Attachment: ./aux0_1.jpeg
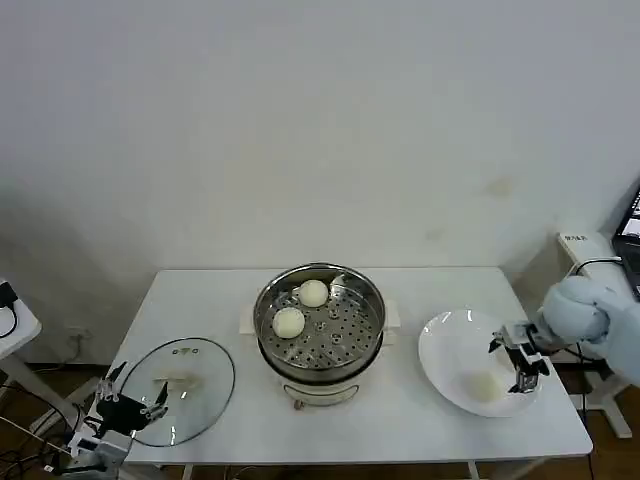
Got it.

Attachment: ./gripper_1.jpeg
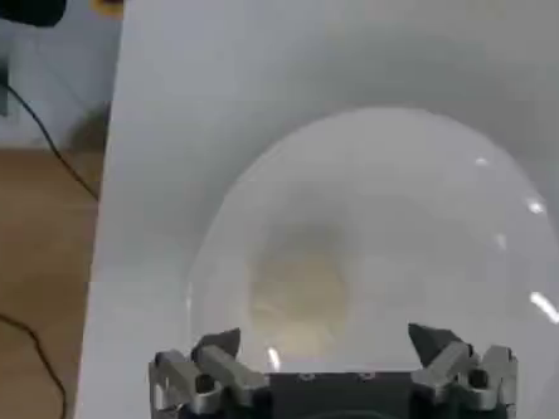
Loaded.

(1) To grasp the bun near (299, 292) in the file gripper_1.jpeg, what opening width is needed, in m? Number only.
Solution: 0.076
